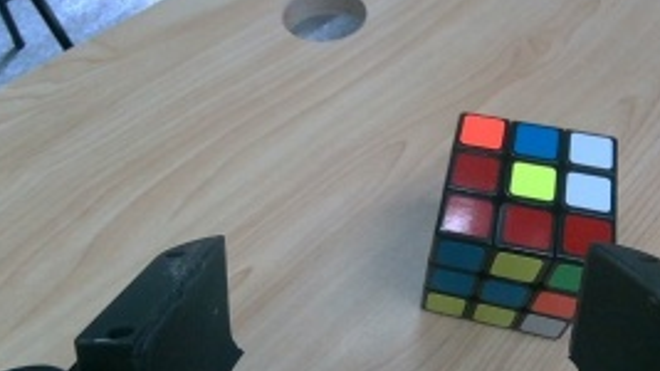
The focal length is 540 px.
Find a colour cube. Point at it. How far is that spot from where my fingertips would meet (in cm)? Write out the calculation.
Where the fingertips would meet: pixel (399, 293), depth ≈ 11.4 cm
Colour cube: pixel (525, 213), depth ≈ 17.2 cm
Ahead = object depth − fingertip depth = 17.2 − 11.4 = 5.8 cm
Right of the fingertips ≈ 4.6 cm
Down from the fingertips ≈ -2.2 cm
Total distance = √(ahead² + right² + down²) = √(5.8² + 4.6² + (-2.2)²) = 7.7 cm
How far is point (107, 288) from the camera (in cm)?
22.8
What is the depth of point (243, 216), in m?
0.245
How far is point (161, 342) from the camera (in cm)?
7.3
